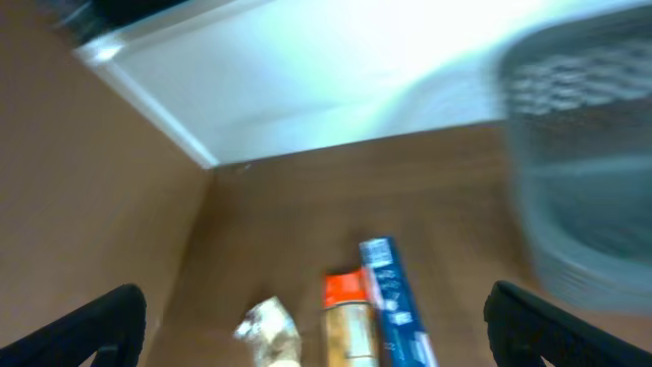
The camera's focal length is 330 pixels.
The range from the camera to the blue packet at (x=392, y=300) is 48.4 centimetres.
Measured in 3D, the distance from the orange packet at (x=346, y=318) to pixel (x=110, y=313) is 49.2 centimetres.
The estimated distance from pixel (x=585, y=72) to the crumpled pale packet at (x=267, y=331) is 60.0 centimetres.
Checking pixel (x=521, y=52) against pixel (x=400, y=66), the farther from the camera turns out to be pixel (x=400, y=66).
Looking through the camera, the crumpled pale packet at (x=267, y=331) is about 56.6 centimetres away.
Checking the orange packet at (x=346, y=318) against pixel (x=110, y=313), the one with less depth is pixel (x=110, y=313).
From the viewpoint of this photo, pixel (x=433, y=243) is 58.5 centimetres away.
